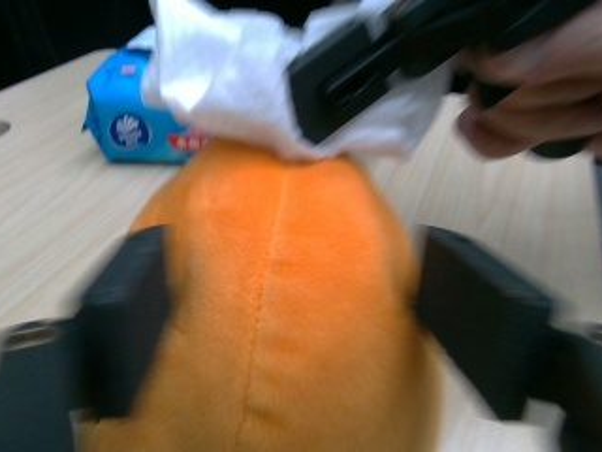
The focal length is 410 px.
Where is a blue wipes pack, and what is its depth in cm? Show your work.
Location: (140, 136)
Edge pixels: (100, 67), (165, 162)
Apparent size = sqrt((165 - 100)^2 + (162 - 67)^2) = 115 px
Actual size: about 8.7 cm
Depth = focal length * actual size / apparent size = 410 * 8.7 / 115 = 31.0 cm
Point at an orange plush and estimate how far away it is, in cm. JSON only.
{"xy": [294, 370], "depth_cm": 9.2}
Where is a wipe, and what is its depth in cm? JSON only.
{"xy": [215, 80], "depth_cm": 11.0}
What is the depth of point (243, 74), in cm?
10.6
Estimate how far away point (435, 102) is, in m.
0.128
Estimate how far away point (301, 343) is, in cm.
9.4
